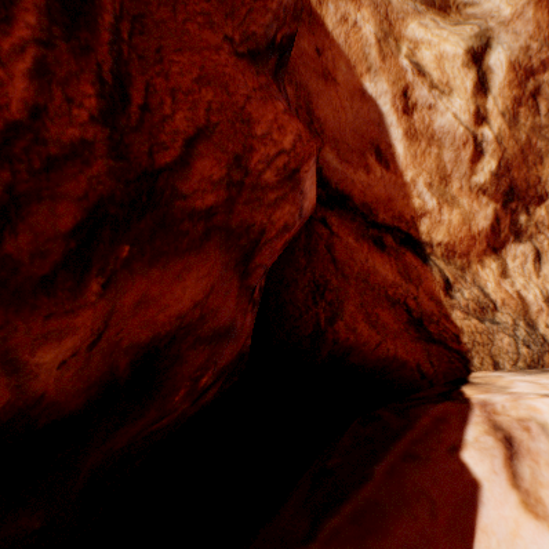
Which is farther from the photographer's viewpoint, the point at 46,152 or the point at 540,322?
the point at 540,322

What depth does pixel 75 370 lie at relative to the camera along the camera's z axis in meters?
3.16

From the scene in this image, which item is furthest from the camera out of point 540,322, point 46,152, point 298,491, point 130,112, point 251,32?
point 540,322

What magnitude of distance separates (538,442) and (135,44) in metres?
5.92

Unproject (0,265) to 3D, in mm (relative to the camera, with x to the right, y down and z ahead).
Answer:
(-1597, -41, 2509)

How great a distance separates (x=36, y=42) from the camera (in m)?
2.75

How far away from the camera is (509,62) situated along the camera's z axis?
838 cm

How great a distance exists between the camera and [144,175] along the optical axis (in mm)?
3258

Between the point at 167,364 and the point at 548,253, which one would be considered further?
the point at 548,253

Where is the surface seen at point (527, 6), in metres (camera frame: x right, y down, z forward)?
(4.25, -4.45, 8.29)

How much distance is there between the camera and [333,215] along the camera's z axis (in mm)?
7424

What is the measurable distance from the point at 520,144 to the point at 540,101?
2.80 ft

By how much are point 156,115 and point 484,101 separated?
673 cm

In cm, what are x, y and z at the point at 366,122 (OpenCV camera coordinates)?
(153, -252, 795)

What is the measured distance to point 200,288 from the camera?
3904 mm

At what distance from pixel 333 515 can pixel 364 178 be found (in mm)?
5400

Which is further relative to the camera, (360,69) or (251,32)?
(360,69)

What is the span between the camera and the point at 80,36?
9.99 ft

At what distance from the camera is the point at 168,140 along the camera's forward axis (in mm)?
3560

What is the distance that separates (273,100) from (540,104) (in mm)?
6420

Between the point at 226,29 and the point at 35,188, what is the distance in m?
2.54

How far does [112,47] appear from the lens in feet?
10.9

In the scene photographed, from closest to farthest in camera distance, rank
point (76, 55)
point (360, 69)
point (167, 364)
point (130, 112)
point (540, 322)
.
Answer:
1. point (76, 55)
2. point (130, 112)
3. point (167, 364)
4. point (360, 69)
5. point (540, 322)
